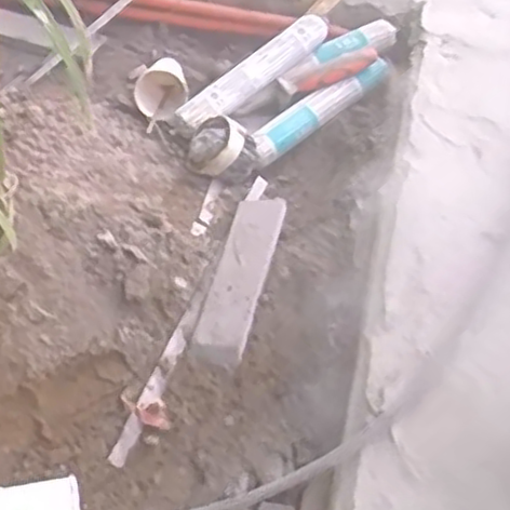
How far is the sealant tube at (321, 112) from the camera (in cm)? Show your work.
Opposite edges: (256, 152), (385, 60)
Physical size ≈ 22.9 cm
Apparent size = √((385 - 256)² + (152 - 60)²) = 158 px
Focal length ≈ 750 px
Distance from the camera = focal length · physical size / apparent size = 750 · 22.9 / 158 = 108.7 cm
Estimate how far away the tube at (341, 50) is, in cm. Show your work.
Opposite edges: (278, 82), (395, 27)
Physical size ≈ 19.1 cm
Apparent size = √((395 - 278)² + (82 - 27)²) = 129 px
Distance from the camera = focal length · physical size / apparent size = 750 · 19.1 / 129 = 111.0 cm
